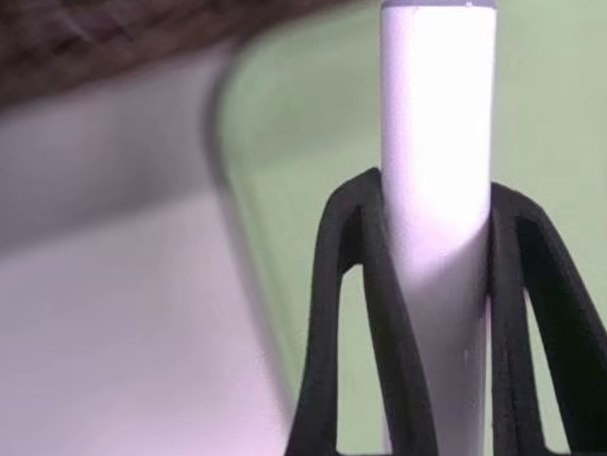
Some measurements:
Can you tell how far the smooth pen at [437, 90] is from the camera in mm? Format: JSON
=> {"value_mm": 116}
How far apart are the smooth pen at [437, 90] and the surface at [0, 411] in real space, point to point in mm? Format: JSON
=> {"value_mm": 219}
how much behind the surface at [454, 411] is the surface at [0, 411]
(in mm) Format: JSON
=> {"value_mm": 154}
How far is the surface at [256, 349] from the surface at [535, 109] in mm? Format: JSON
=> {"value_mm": 124}
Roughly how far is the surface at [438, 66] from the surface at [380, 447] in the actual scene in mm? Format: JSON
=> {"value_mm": 173}
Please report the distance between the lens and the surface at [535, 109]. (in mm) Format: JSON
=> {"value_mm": 273}
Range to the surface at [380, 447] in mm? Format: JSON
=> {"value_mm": 261}
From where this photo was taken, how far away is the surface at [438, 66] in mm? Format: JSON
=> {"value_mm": 116}
